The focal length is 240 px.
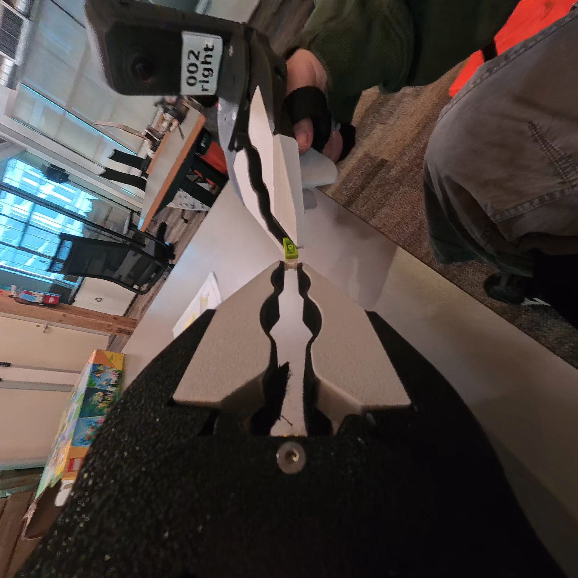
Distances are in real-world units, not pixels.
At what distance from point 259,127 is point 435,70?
0.609 feet

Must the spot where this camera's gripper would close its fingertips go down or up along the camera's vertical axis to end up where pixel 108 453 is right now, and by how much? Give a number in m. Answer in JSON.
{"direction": "down", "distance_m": 0.051}

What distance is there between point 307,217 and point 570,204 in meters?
0.238

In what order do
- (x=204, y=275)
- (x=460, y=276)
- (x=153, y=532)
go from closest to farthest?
(x=153, y=532), (x=204, y=275), (x=460, y=276)

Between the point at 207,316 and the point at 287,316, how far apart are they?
0.427ft

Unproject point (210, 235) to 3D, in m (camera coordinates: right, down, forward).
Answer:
(-0.141, -0.095, 0.436)

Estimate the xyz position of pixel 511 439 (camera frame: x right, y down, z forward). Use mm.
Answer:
(89, 61, 98)

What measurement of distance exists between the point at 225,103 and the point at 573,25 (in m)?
0.286

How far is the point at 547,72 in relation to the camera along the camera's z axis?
0.673 ft

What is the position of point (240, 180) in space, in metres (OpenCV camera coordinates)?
(-0.039, -0.087, 0.195)

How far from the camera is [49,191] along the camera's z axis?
493.5cm

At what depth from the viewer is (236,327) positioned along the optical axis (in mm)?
88

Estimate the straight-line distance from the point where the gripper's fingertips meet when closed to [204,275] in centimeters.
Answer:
27.9

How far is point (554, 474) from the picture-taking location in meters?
0.087

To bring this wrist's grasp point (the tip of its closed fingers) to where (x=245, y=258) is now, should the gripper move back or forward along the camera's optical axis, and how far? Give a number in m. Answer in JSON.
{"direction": "forward", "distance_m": 0.162}

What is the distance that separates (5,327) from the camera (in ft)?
11.750

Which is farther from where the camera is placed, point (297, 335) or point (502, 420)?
point (297, 335)

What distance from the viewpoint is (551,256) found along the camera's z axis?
10.82 inches

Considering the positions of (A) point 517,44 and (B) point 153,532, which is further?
(A) point 517,44

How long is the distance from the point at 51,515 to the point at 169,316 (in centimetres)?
37.4

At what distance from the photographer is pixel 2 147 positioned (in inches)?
173.57

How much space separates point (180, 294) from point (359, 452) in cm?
45.4

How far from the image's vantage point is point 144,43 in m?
0.149

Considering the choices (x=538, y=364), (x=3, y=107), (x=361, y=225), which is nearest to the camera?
(x=538, y=364)

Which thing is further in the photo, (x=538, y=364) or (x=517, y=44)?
(x=517, y=44)

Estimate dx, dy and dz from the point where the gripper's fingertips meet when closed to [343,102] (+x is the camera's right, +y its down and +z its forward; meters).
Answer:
(0.047, -0.149, 0.061)

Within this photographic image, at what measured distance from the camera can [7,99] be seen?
456.8 cm
